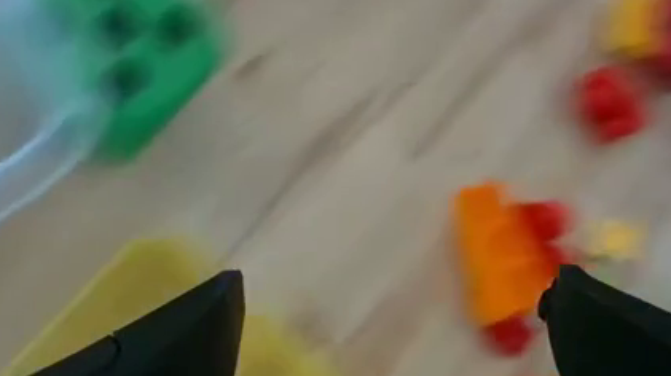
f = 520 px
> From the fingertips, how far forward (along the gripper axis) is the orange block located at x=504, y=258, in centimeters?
22.6 cm along the approach axis.
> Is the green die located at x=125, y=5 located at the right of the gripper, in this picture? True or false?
False.
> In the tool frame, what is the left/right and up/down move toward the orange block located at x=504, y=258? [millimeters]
Move 98 mm to the right and 106 mm down.
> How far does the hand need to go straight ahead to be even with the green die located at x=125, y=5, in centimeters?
13.7 cm along the approach axis.
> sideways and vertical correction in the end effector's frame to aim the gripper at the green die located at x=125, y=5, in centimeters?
The sideways and vertical offset from the gripper's axis to the green die located at x=125, y=5 is 10.5 cm to the left and 5.8 cm up.
